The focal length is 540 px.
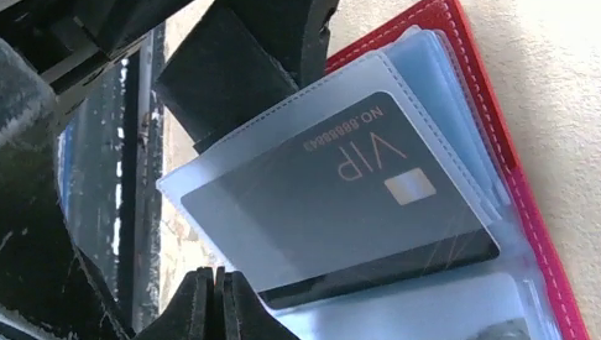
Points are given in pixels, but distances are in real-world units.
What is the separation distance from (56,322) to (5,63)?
53 mm

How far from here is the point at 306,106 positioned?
140mm

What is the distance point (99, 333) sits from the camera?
0.333 ft

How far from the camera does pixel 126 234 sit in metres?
0.276

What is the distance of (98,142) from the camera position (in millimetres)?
299

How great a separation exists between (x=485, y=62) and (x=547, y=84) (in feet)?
0.060

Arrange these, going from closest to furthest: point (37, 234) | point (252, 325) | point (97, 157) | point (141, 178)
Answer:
point (37, 234) → point (252, 325) → point (141, 178) → point (97, 157)

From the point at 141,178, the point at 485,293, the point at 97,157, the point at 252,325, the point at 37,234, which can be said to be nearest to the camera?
the point at 37,234

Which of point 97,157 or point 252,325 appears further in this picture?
point 97,157

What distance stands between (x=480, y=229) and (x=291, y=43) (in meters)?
0.067

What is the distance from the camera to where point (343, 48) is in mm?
189

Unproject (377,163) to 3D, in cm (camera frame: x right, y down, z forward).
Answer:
(1.9, -0.2, 14.4)

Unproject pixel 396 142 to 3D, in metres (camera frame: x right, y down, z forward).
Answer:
(0.023, -0.007, 0.139)

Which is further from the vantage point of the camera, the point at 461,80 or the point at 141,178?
the point at 141,178

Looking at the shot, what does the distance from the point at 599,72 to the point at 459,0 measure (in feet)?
0.148

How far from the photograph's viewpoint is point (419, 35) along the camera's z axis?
0.153 m

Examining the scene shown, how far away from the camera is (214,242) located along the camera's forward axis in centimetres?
18.2

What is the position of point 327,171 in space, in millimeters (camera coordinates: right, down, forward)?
(7, 0, 150)

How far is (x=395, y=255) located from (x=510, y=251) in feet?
0.096

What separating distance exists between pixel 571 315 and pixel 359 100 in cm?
7.3

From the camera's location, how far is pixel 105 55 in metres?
0.108

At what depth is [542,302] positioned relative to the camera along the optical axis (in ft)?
0.465

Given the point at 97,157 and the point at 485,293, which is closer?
the point at 485,293
